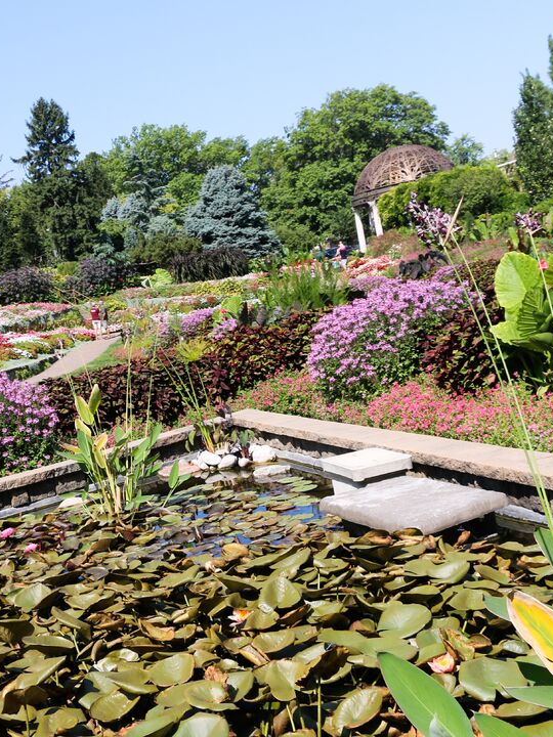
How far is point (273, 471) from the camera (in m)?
5.469
